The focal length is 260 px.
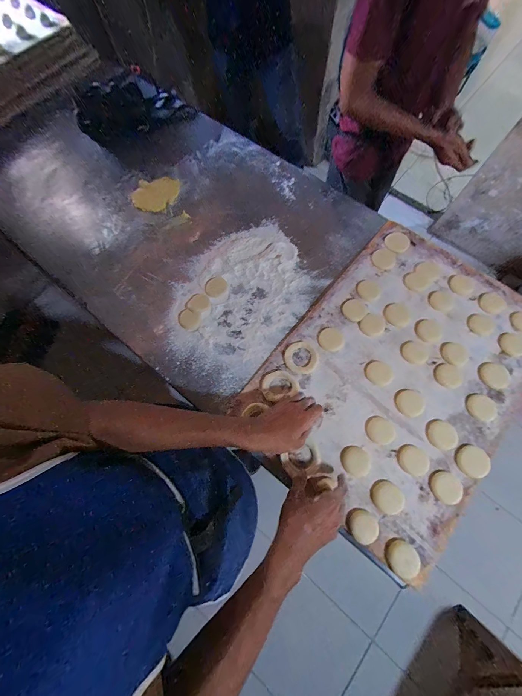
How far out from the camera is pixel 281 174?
0.711m

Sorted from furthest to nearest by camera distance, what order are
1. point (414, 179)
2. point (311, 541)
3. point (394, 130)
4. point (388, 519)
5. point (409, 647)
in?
1. point (414, 179)
2. point (409, 647)
3. point (394, 130)
4. point (388, 519)
5. point (311, 541)

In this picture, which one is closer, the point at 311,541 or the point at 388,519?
the point at 311,541

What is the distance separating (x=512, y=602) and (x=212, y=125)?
213.3 cm

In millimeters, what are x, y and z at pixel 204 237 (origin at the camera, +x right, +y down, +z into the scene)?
(-139, -274, 648)

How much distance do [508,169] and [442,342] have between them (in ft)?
4.782

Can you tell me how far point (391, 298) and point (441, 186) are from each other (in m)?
1.756

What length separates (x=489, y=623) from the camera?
1109 millimetres

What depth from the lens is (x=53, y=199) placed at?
72.7cm

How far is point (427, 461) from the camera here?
473 millimetres

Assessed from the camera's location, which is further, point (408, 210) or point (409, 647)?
point (408, 210)

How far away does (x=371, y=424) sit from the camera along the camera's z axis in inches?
19.59

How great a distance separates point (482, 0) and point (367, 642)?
2126 mm

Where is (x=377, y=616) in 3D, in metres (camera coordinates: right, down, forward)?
(0.522, 1.205, 1.215)

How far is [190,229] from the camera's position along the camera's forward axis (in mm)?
660

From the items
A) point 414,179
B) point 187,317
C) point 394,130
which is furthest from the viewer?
point 414,179

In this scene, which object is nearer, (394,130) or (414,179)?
(394,130)

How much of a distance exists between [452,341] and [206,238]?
596mm

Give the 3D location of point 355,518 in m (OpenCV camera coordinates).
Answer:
(0.159, 0.286, 0.451)

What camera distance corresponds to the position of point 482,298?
581 mm

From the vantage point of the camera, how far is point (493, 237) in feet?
4.989

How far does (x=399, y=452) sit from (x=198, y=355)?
42.4cm

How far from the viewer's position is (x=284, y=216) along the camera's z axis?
662 mm
